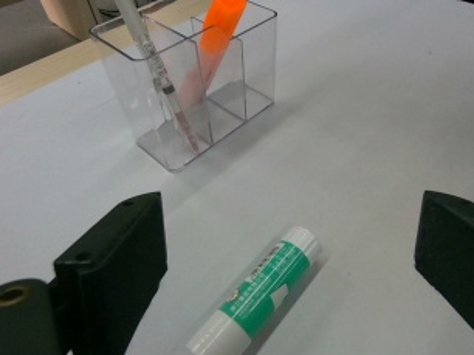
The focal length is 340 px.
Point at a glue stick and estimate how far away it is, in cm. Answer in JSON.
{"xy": [220, 341], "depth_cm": 17.1}
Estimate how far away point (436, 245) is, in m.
0.089
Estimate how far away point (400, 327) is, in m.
0.196
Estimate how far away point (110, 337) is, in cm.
6.9
